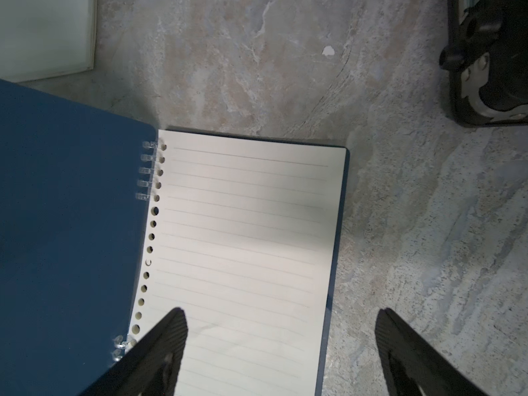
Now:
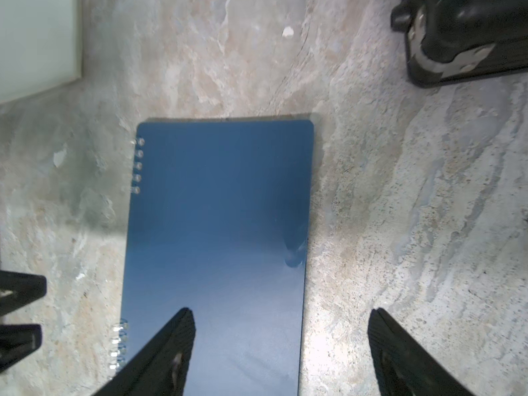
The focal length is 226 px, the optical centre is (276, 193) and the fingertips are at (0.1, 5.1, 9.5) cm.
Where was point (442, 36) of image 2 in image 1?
[509, 88]
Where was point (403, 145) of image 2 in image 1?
[439, 178]
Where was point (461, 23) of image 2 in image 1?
out of view
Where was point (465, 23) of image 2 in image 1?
out of view
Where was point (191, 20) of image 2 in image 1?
[224, 24]
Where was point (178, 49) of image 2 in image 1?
[207, 52]
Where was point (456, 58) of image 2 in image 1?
[514, 108]
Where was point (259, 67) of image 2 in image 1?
[295, 83]
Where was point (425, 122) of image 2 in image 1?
[462, 159]
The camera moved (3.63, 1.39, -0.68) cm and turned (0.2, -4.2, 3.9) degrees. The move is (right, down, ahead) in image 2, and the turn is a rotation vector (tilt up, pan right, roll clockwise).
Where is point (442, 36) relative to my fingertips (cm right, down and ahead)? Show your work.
Match in image 1: (509, 88)
Lens distortion: small
Without the rotation = (509, 88) rotated by (-0.2, 4.2, -3.9) degrees = (537, 63)
Parallax in x = 537 - 442 = 95 px
Pixels from centre = 537 - 276 = 261 px
Depth = (focal length * move right - pixels from centre * move ahead) / parallax = (226 * 3.63 - 261 * (-0.68)) / 95 = (820.38 - (-177.48)) / 95 = 997.86 / 95 = 10.5 cm
Right of the camera ~ 7.8 cm
Down from the camera ~ -6.9 cm
Offset = (right, down, depth) - fingertips = (7.8, -6.9, 10.5) - (0.1, 5.1, 9.5) = (7.7, -12.0, 1.0) cm
Between the fingers? no
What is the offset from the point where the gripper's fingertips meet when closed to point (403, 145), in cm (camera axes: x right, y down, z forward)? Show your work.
Match in image 1: (439, 178)
Lens distortion: small
Without the rotation = (439, 178) rotated by (-0.2, 4.2, -3.9) degrees = (464, 166)
Parallax in x = 464 - 403 = 61 px
Pixels from centre = 464 - 276 = 188 px
Depth = (focal length * move right - pixels from centre * move ahead) / parallax = (226 * 3.63 - 188 * (-0.68)) / 61 = (820.38 - (-127.84)) / 61 = 948.22 / 61 = 15.5 cm
Right of the camera ~ 8.8 cm
Down from the camera ~ -3.1 cm
Offset = (right, down, depth) - fingertips = (8.8, -3.1, 15.5) - (0.1, 5.1, 9.5) = (8.7, -8.2, 6.0) cm
Between the fingers? no
